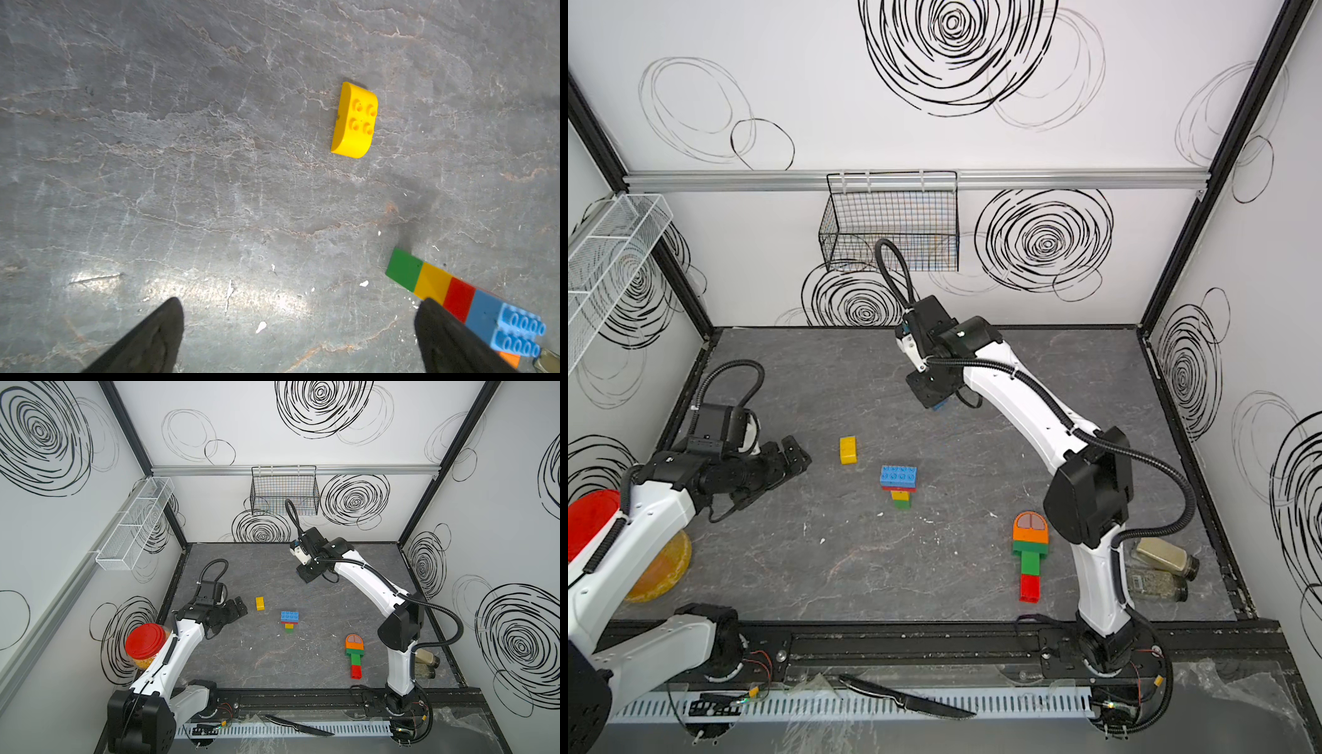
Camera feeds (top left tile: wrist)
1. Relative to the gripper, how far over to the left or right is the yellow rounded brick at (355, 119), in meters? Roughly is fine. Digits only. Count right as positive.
0.05
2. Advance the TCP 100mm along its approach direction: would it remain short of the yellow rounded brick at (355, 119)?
yes
